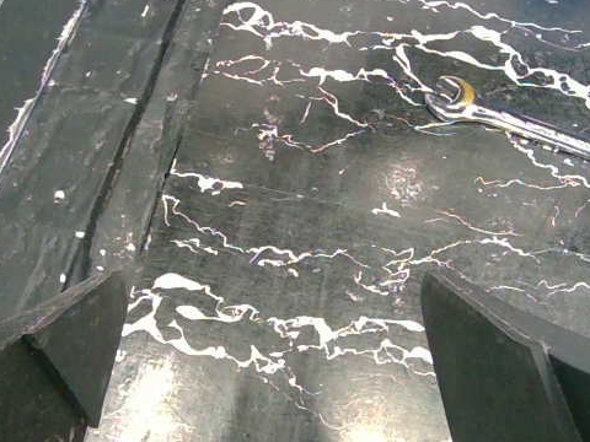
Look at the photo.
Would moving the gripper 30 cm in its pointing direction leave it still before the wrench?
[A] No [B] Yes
A
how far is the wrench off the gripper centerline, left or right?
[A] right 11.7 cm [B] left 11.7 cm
A
